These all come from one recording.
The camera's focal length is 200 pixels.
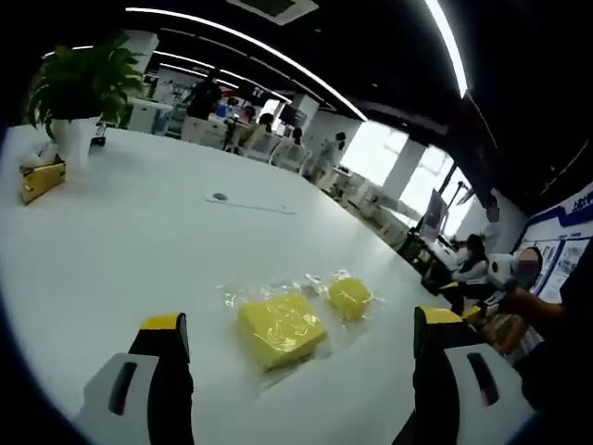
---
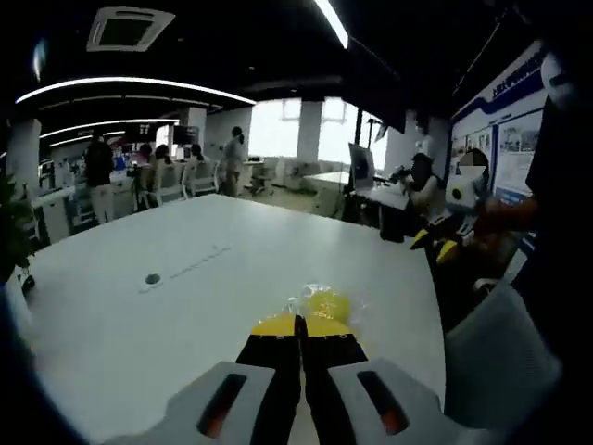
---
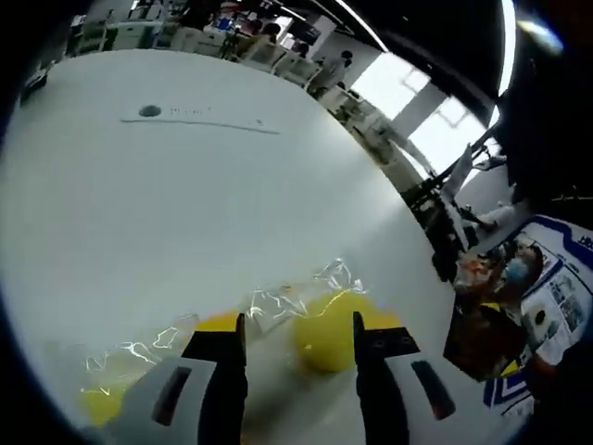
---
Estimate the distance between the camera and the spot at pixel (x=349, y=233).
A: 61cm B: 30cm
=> B
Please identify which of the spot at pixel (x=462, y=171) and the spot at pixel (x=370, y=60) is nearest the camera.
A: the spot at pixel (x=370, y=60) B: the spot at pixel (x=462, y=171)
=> B
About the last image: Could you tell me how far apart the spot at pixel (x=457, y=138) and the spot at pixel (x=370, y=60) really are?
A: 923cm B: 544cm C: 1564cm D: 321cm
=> D
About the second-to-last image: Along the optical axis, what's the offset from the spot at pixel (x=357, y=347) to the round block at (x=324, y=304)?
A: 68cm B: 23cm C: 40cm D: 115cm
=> B
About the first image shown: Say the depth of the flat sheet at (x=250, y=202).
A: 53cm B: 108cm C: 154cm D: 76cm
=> A
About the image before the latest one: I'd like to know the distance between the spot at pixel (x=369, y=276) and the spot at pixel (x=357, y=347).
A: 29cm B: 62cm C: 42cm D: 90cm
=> C
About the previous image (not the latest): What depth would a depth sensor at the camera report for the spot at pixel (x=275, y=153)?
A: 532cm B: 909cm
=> A
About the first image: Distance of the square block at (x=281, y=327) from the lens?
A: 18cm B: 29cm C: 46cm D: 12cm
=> A
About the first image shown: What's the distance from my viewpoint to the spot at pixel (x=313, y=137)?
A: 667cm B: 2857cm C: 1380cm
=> A
